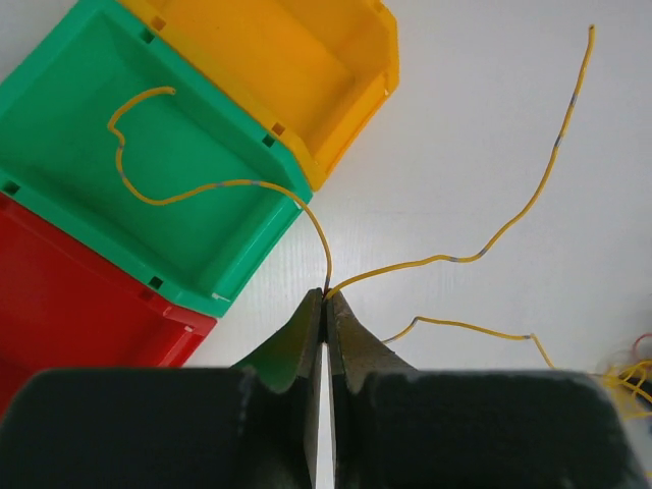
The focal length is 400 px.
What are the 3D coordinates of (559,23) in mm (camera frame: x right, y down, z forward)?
(254, -246, 423)

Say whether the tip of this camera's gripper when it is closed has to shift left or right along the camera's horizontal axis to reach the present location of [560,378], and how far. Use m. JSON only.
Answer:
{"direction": "right", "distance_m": 0.022}

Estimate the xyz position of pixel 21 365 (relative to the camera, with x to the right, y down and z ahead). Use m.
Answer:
(-0.218, 0.082, 0.288)

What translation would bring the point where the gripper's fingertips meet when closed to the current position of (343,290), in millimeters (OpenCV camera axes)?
(19, 18, 217)

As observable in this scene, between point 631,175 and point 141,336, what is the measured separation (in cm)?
56.7

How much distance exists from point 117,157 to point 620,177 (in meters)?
0.543

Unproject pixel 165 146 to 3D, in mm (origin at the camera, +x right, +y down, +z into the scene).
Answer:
(-121, -81, 306)

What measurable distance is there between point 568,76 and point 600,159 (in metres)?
0.104

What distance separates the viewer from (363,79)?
0.325 m

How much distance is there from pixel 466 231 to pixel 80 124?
0.347 m

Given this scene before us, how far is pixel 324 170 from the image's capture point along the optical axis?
1.018 feet

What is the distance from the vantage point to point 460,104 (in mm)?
391

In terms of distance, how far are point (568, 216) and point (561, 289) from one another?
85 mm

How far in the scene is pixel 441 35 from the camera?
0.377m

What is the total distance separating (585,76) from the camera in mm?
442

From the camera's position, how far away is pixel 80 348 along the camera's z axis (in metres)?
0.296

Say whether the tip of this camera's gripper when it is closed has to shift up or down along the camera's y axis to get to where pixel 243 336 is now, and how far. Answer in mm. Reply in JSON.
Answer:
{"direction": "down", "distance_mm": 55}

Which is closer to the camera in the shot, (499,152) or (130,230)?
(130,230)

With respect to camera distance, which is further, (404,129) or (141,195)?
(404,129)

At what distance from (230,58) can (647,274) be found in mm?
558

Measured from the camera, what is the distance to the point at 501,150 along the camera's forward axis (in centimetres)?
41.1

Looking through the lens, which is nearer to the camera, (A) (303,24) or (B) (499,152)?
(A) (303,24)

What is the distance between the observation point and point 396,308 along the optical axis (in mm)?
387

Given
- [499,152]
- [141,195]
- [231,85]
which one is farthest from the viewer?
[499,152]

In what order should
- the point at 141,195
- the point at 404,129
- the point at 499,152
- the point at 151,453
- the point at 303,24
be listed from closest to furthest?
the point at 151,453, the point at 141,195, the point at 303,24, the point at 404,129, the point at 499,152

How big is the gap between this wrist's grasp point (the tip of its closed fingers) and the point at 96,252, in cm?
15.4

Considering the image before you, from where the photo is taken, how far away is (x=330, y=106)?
33.6cm
